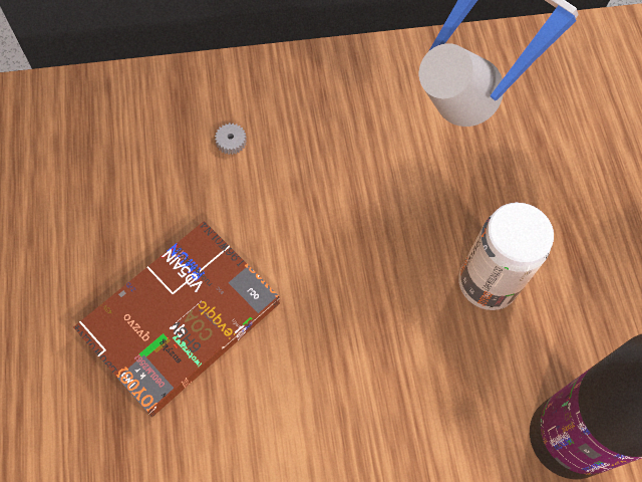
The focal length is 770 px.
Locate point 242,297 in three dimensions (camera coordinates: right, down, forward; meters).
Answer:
(-0.086, 0.062, 0.845)

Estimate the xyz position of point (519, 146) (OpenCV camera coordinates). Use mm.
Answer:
(248, -119, 965)

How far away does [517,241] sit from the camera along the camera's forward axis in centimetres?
75.4

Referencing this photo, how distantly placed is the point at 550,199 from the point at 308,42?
1.223ft

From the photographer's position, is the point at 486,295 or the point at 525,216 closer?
the point at 525,216

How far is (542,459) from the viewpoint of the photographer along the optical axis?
801 mm

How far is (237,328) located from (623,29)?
66.5 cm

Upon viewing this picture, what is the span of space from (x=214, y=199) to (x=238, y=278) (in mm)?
119

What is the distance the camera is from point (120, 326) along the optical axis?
82.8 cm

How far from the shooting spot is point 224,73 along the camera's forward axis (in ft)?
3.266

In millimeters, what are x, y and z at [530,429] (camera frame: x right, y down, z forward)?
(223, 200, 820)

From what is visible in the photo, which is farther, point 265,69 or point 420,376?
point 265,69

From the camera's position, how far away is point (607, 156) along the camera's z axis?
3.161ft

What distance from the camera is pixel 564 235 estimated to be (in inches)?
36.10

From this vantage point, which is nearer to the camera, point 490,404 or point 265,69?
point 490,404

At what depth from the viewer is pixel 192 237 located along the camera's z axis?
34.36 inches

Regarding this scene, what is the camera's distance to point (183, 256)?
863mm

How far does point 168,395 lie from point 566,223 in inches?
19.80

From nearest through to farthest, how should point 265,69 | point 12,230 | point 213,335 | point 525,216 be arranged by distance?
point 525,216 < point 213,335 < point 12,230 < point 265,69

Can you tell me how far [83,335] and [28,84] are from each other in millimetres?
358

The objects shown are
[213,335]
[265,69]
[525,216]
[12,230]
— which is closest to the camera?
[525,216]

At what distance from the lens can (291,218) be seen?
91.5 centimetres

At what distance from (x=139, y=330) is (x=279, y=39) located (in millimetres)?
629
